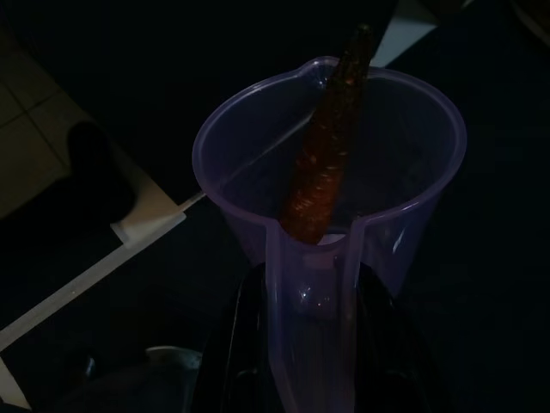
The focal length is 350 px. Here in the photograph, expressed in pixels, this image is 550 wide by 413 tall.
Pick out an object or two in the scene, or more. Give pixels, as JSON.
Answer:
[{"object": "purple cup", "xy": [313, 353]}, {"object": "carrot", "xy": [322, 163]}]

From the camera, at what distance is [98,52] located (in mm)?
255

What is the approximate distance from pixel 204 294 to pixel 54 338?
262 mm

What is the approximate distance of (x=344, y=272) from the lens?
92 mm

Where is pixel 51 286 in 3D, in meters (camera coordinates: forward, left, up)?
(0.597, 0.389, -0.147)

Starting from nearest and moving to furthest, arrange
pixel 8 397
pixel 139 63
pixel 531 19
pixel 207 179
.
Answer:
pixel 207 179, pixel 139 63, pixel 8 397, pixel 531 19

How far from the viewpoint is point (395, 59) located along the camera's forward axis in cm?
70.6

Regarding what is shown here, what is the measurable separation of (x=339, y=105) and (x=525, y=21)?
85.4cm

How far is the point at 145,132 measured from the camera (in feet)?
1.195

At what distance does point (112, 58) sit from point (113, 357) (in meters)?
0.493

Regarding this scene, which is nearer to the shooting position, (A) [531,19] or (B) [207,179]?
(B) [207,179]

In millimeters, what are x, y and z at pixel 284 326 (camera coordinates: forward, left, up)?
(96, -2, -35)

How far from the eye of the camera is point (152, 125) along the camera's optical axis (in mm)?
361

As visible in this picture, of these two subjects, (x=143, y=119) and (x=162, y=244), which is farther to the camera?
(x=162, y=244)

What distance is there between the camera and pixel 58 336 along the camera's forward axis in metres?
0.577

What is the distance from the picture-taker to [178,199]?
565 millimetres

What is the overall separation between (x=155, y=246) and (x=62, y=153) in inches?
10.53

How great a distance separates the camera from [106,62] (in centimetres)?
26.7
